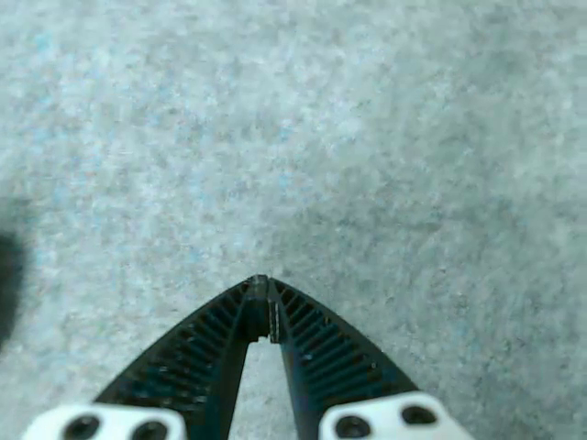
Can you tell me which is farther away, the spot at pixel (300, 367) or the spot at pixel (544, 147)?
=> spot at pixel (544, 147)
I'm wondering how far the spot at pixel (380, 304) is from the spot at pixel (300, 367). Report lengths in cm.
=> 6.5
How far away does the spot at pixel (291, 202) sit from the point where this was shot in cm?
=> 14.9
How far is the spot at pixel (105, 348) from where the picture was taken in cm?
=> 14.5
